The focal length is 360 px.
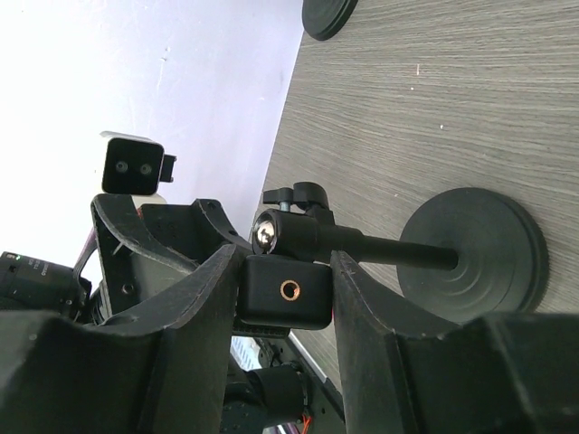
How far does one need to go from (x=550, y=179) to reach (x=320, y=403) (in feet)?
1.02

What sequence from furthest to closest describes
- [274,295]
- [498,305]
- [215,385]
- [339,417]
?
[339,417] → [498,305] → [274,295] → [215,385]

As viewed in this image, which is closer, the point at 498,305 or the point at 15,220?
the point at 498,305

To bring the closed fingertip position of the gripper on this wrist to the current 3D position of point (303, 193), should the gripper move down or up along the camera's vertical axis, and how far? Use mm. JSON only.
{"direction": "up", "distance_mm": 30}

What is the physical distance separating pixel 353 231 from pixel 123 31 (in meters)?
0.46

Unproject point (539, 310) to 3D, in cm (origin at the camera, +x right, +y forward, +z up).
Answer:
(16.1, 22.7, -6.1)

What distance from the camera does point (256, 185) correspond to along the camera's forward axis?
25.62 inches

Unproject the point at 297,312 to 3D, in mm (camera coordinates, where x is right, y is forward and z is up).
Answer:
(2, 133, -36)

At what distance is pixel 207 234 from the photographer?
252 millimetres

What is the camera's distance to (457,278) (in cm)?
25.9

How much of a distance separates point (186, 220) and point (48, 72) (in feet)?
1.19

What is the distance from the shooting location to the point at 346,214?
1.298ft

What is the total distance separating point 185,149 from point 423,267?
17.50 inches

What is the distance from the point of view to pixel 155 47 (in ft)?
1.64

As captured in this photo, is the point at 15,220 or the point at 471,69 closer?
the point at 471,69

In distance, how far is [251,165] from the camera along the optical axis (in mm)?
632

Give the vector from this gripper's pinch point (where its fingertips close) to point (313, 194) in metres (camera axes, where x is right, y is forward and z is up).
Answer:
(0.015, 0.050, 0.030)

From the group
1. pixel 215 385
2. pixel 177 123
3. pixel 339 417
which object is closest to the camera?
pixel 215 385

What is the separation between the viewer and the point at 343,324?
0.11 metres

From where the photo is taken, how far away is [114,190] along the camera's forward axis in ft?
0.83

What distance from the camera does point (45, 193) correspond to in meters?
0.50

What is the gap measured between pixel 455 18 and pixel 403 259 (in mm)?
224

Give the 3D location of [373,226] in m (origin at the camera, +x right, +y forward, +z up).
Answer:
(0.084, 0.360, -0.010)

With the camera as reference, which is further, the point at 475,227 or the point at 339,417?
the point at 339,417

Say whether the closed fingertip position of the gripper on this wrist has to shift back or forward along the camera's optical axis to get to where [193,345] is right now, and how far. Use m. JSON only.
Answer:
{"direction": "back", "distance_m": 0.067}

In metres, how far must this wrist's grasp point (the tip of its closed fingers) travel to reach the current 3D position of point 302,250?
0.03

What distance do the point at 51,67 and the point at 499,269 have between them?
1.815 feet
